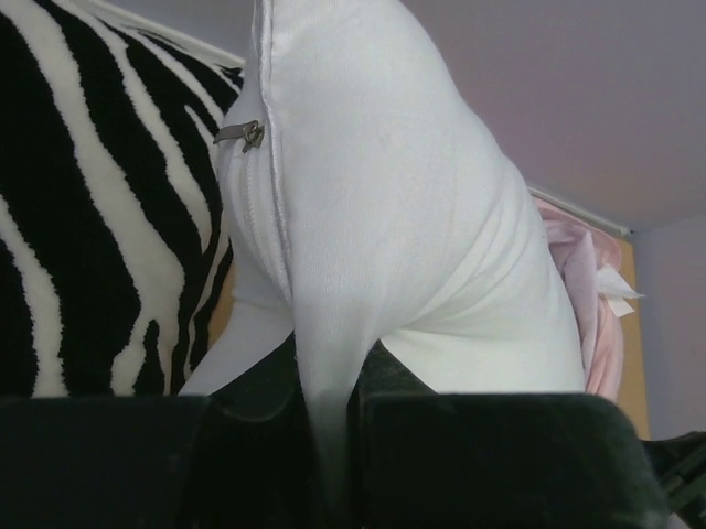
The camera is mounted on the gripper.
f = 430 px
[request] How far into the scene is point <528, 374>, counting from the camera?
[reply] 155 mm
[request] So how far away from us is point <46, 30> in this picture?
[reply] 291 mm
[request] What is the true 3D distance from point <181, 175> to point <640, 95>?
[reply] 552 mm
